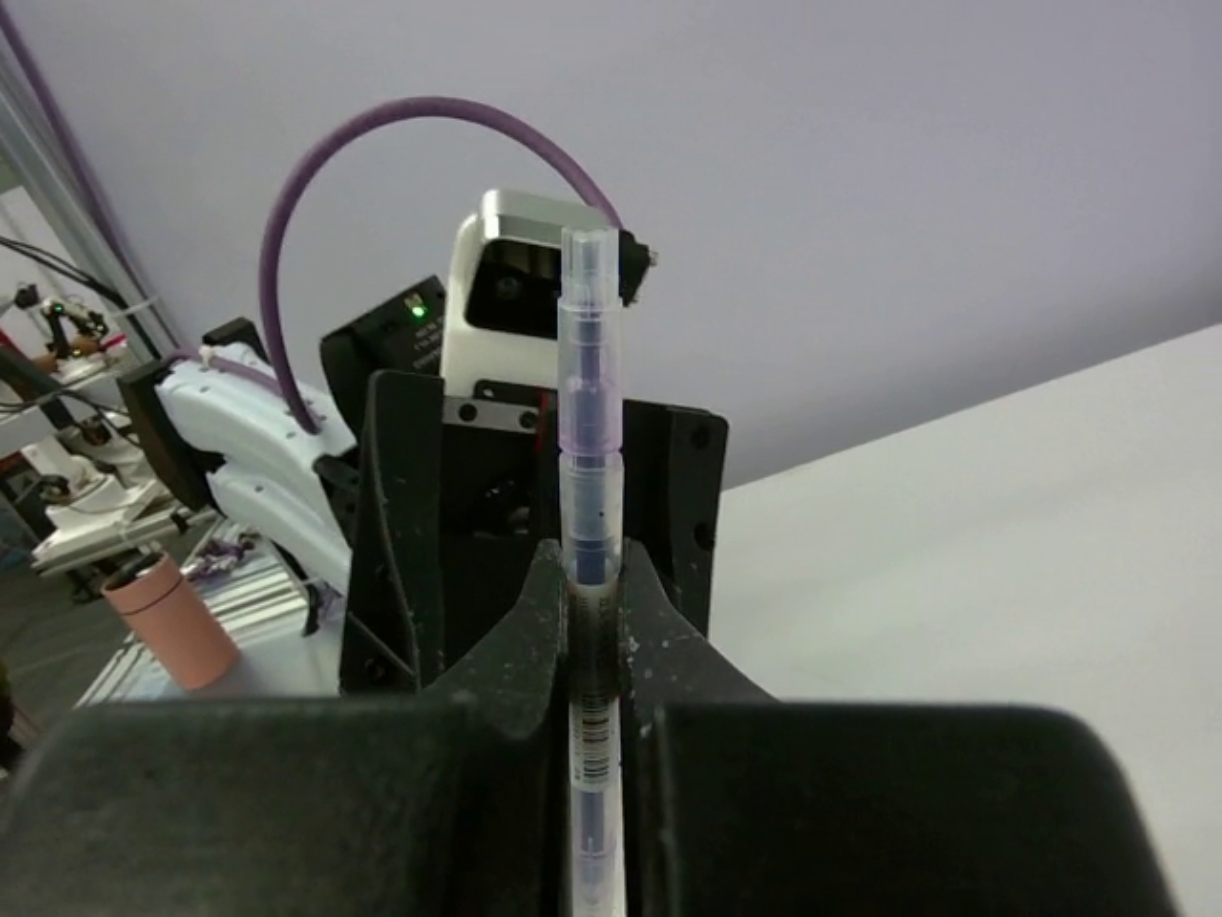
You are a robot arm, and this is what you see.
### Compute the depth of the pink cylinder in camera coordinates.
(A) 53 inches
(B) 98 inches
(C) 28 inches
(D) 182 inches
(C)

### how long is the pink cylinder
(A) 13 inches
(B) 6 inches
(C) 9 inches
(B)

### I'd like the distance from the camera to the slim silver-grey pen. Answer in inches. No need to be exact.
4 inches

